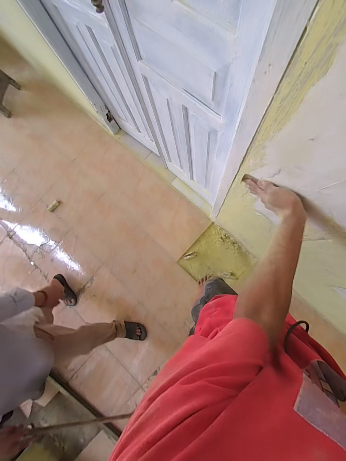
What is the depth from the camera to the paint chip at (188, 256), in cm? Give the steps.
Opposite edges: (181, 258), (197, 252)
True size parallel to the image plane ≈ 12.0 cm
Apparent size = √((197 − 181)² + (258 − 252)²) = 17 px
Focal length ≈ 190 px
Distance = focal length × true size ÷ apparent size = 190 × 12.0 ÷ 17 = 134.1 cm
